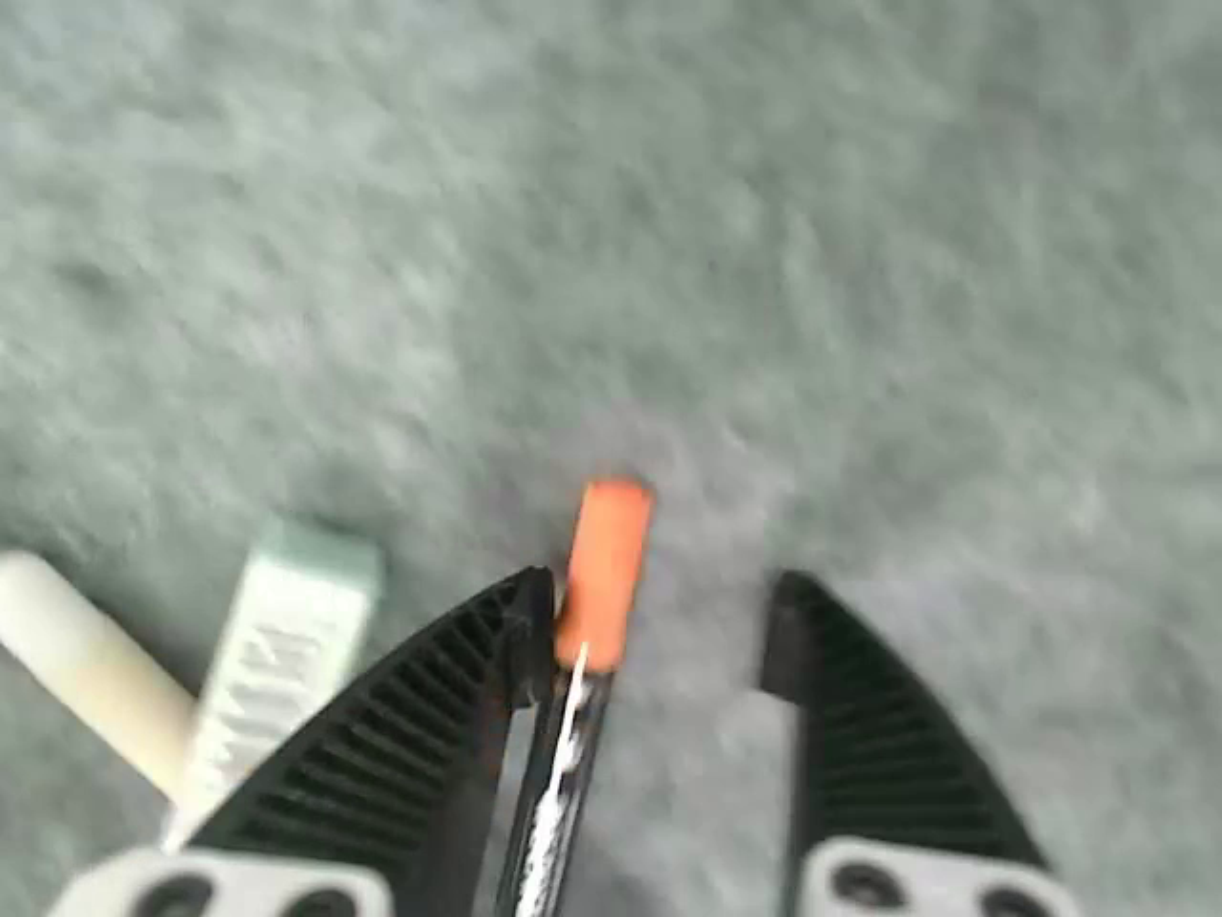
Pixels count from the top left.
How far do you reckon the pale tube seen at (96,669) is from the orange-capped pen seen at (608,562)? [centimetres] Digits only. 7.6
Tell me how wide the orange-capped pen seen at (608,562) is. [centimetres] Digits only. 1.0
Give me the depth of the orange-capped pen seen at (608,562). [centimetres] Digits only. 11.9
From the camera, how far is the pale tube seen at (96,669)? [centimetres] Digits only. 12.4
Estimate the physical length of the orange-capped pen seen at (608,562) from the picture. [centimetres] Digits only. 2.7
